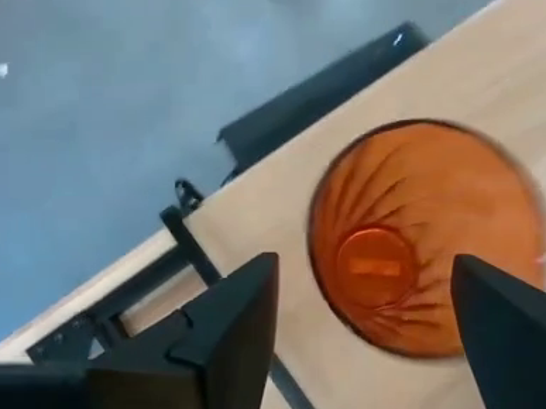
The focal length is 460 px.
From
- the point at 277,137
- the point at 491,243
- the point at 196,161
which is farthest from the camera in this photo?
the point at 196,161

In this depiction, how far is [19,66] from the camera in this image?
1410mm

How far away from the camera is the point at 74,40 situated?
141.7 cm

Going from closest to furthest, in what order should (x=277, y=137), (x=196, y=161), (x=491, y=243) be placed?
1. (x=491, y=243)
2. (x=277, y=137)
3. (x=196, y=161)

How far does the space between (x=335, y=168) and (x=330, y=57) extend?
1.099m

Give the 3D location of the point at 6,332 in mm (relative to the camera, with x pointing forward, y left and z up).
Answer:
(1247, 667, -322)

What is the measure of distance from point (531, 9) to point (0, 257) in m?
1.349

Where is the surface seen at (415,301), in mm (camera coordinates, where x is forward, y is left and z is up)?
(309, -99, -67)

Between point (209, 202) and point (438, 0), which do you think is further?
point (438, 0)

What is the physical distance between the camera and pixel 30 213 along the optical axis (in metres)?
1.311

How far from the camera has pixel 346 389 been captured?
0.308 meters

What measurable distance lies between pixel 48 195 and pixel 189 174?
1.250 ft

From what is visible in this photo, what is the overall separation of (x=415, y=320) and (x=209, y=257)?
149 millimetres

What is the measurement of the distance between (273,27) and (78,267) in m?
0.868

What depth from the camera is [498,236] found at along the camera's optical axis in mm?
313

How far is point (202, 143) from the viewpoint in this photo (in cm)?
131.9

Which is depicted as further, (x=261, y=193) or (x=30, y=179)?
(x=30, y=179)

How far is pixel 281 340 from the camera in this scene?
12.56 inches

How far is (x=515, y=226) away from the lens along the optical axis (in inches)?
12.34

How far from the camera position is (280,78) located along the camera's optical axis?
1341 mm

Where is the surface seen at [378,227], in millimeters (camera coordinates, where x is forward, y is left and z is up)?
(323, -76, -17)

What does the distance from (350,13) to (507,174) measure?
119.1 centimetres

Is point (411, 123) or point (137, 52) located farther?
point (137, 52)
